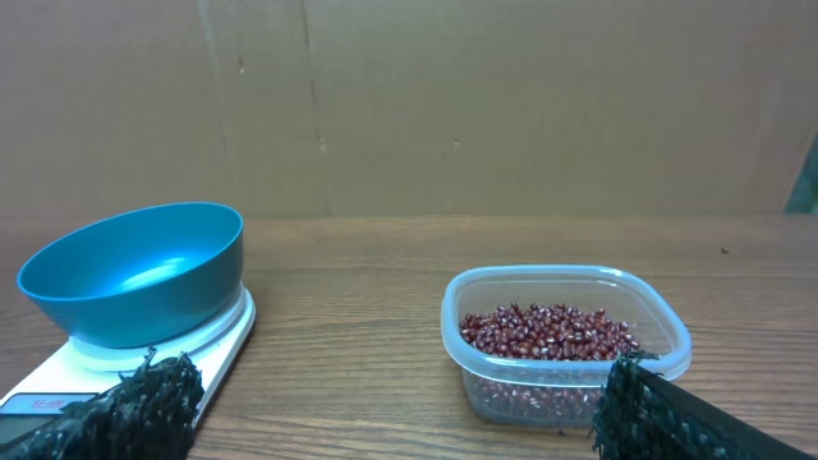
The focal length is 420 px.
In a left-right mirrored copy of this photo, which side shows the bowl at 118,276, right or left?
right

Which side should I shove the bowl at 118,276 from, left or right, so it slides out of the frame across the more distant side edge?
left

